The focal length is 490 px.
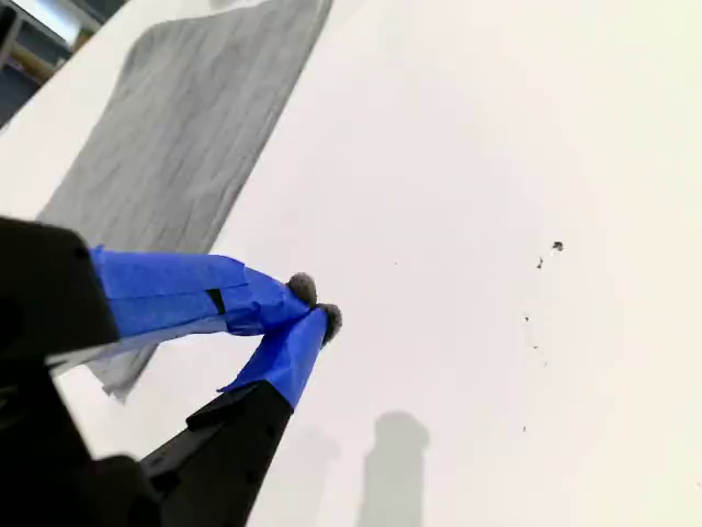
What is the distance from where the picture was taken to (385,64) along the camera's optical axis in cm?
27.4

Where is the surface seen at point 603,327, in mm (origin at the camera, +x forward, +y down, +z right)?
(163, 21, 82)

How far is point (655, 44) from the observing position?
0.187 metres

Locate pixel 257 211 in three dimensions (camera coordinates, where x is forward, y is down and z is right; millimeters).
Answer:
(282, -29, -56)

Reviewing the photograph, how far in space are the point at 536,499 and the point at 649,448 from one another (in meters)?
0.037

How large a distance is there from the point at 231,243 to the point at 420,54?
0.145 m

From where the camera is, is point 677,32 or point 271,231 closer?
point 677,32

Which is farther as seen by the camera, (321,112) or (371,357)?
(321,112)

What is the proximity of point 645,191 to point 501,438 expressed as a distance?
9.8 cm

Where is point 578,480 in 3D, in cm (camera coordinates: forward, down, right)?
(15.2, 6.6, 6.8)

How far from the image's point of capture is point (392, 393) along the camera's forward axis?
0.641 ft

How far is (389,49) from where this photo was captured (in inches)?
10.92

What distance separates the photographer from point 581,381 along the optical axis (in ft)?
0.529

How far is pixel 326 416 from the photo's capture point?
0.682 feet

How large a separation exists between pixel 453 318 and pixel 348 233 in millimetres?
71

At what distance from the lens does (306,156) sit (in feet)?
0.910

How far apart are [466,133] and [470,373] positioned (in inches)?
4.26

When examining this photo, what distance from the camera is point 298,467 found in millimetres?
206

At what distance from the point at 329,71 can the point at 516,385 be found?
0.706 feet

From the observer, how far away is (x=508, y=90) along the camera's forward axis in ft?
0.727

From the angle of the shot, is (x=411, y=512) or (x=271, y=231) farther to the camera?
(x=271, y=231)
